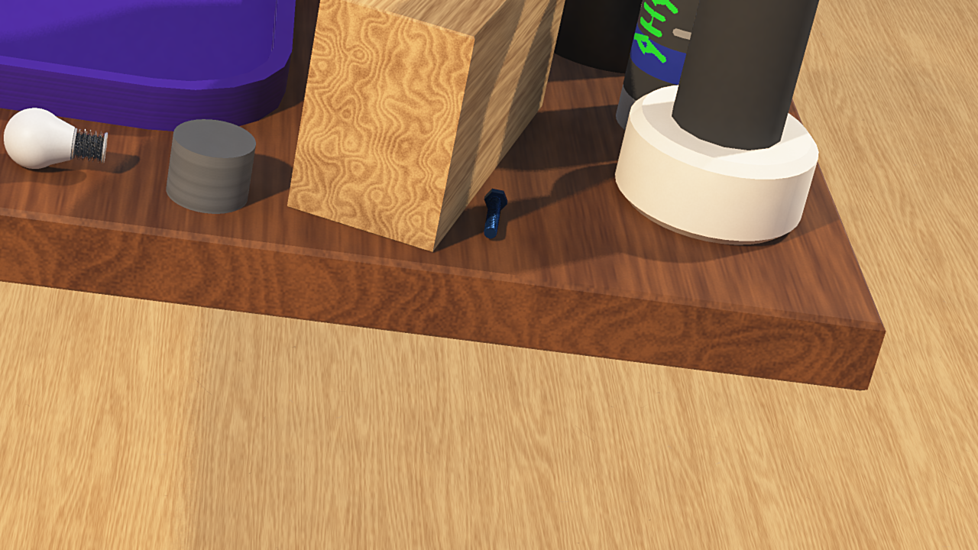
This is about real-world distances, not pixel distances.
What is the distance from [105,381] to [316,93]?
49.95 inches

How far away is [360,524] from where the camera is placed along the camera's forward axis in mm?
1937

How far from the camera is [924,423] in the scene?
225.3cm

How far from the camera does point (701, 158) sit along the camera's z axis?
872 millimetres

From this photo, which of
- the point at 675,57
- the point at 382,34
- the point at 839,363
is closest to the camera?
the point at 382,34

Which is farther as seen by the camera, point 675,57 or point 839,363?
point 675,57

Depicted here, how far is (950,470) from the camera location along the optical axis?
2.19 meters

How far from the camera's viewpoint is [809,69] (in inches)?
117.29

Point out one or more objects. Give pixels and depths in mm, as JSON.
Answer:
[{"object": "cylinder", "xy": [210, 166], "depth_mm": 825}, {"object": "bolt", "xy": [493, 211], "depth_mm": 864}]

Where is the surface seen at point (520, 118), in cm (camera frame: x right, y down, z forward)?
(1.3, -6.3, 92.7)

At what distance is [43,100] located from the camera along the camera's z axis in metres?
0.88

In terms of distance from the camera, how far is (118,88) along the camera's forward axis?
0.87 meters

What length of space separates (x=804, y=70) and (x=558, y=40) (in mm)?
1999

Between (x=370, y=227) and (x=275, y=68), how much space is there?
0.10m

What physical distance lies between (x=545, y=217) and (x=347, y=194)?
0.276 ft

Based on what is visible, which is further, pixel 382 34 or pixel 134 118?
pixel 134 118

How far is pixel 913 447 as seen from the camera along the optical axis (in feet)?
7.25

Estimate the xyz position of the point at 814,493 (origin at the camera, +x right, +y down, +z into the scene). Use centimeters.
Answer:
(29.7, 20.0, 210.8)
